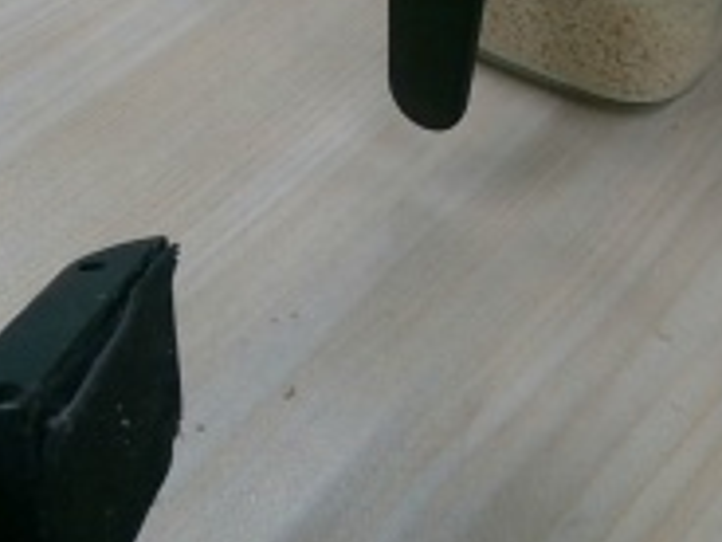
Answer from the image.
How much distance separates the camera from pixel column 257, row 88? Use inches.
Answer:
Roughly 7.3 in
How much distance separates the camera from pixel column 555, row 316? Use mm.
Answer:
Roughly 149 mm
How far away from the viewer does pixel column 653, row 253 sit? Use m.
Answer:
Roughly 0.155 m
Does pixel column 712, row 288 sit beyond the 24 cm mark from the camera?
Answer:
No
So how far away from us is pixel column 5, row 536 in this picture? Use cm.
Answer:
Roughly 6.9 cm
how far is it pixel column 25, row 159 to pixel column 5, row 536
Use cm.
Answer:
Roughly 12.6 cm
